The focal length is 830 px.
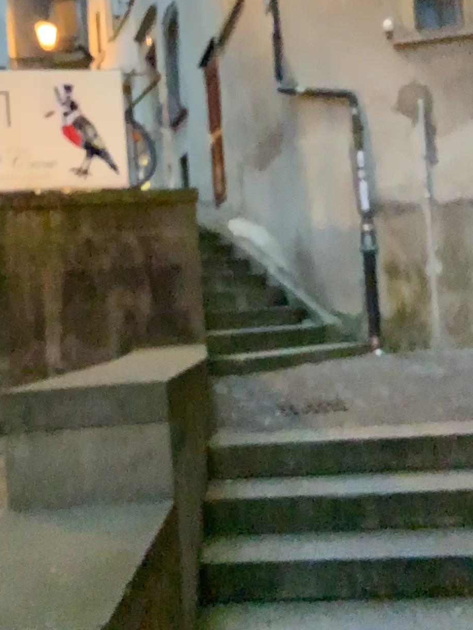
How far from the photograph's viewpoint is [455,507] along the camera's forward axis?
10.5ft

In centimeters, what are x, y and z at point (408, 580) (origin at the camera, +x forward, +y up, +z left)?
(291, -93, -60)

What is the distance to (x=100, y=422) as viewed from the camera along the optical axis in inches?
95.1

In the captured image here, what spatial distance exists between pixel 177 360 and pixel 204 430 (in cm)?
37

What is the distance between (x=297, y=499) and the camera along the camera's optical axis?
10.8 feet

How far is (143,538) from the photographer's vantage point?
77.7 inches

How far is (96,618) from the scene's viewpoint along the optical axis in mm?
1509

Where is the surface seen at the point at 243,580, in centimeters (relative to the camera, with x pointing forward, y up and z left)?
(297, -95, -2)

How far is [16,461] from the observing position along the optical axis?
2408mm

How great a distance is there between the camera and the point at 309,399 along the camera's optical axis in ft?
15.3

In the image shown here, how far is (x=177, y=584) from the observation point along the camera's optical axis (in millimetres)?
2634

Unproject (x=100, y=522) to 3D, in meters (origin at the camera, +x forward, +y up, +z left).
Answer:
(2.16, -0.54, 0.35)

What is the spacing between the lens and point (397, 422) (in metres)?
3.82
